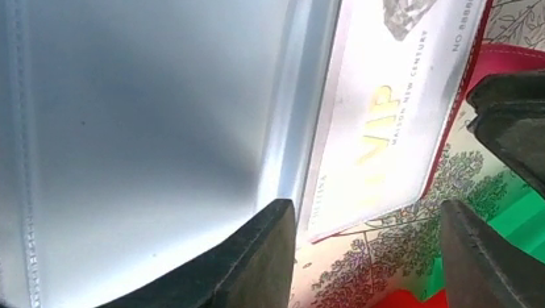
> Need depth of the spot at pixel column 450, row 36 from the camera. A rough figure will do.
approx. 0.16 m
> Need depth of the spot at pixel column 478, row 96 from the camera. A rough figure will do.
approx. 0.18 m
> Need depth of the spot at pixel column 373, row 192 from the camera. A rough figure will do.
approx. 0.19 m
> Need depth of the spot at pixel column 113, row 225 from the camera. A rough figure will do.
approx. 0.13 m
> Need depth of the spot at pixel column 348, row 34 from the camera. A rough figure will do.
approx. 0.14 m
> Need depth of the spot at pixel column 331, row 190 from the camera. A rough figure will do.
approx. 0.17 m
